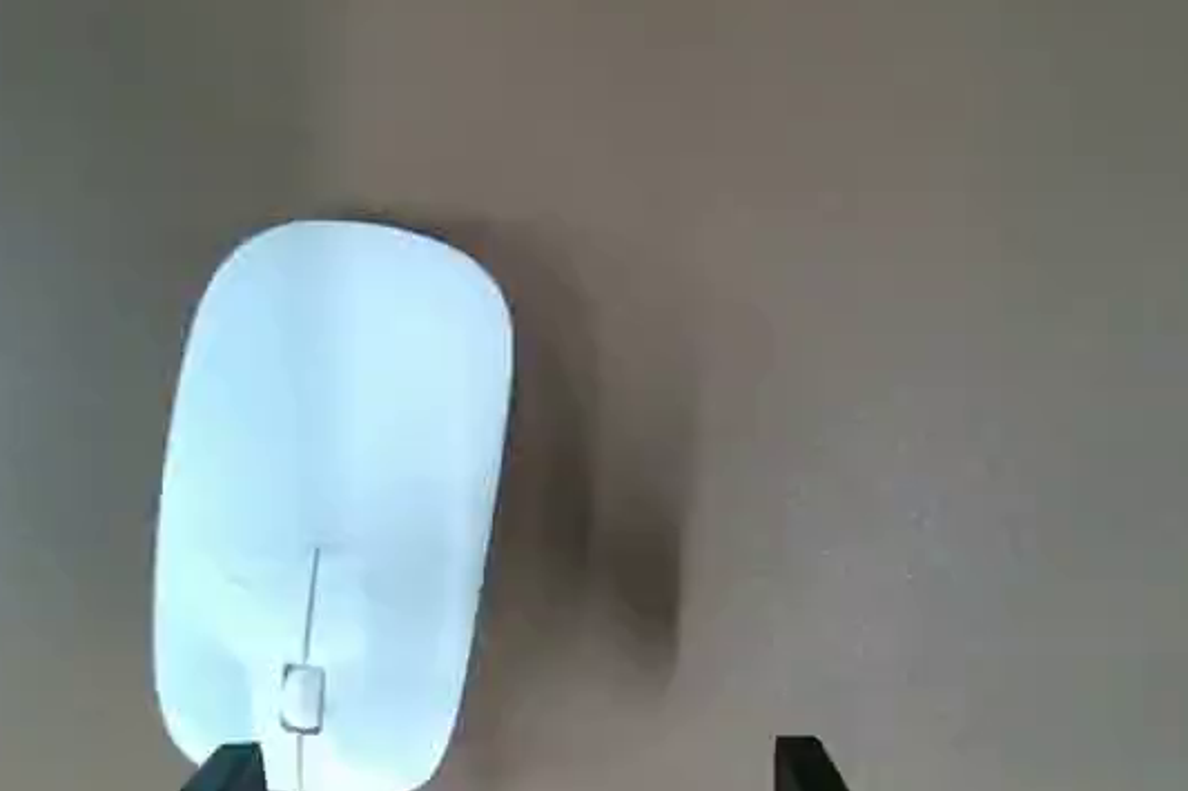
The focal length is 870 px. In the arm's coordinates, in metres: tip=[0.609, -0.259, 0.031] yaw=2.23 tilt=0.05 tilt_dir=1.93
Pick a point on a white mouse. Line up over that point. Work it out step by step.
White mouse: at (333, 511)
Spot straight below the gripper: (529, 700)
Error right in the picture ~ -0.033 m
Error up in the picture ~ 0.044 m
Picture right, in the arm's axes = (cos(yaw), sin(yaw)) = (cos(2.23), sin(2.23)) = (-0.612, 0.790)
Picture up, in the arm's axes = (-sin(yaw), cos(yaw)) = (-0.790, -0.612)
Move = error right * picture right + error up * picture up = -0.033 * (-0.612, 0.790) + 0.044 * (-0.790, -0.612) = (-0.015, -0.053) m
New position = tip + move = (0.609, -0.259) + (-0.015, -0.053) = (0.594, -0.312) m
Length of the move = sqrt((-0.015)**2 + (-0.053)**2) = 0.055 m
Lined up to begin with (within 0.02 m)? 0.055 >= 0.02, so no
